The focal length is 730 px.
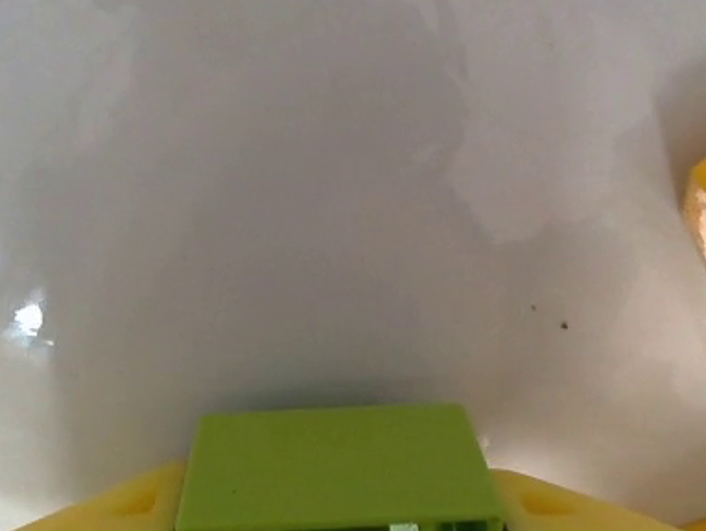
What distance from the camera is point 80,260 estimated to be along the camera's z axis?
0.09m

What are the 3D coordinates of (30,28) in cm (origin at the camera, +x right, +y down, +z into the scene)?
(-3.4, -2.5, 7.4)

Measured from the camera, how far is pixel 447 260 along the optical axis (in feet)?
0.30

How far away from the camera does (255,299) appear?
0.09m

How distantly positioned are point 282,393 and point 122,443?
2.2cm

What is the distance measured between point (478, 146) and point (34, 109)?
51 mm

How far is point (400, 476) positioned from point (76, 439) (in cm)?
4.4

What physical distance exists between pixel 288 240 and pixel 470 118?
0.03 metres

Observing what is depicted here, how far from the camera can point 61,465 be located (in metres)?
0.10

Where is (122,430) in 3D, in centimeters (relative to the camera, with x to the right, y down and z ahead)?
(-3.0, 2.1, 9.4)

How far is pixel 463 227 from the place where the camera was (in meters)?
0.09

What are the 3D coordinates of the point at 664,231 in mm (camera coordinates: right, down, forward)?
(40, -4, 95)

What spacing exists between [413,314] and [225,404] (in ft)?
0.09

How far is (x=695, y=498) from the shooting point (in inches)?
4.44

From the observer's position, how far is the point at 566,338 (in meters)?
0.10

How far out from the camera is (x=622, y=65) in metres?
0.09

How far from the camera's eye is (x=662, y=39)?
0.09m
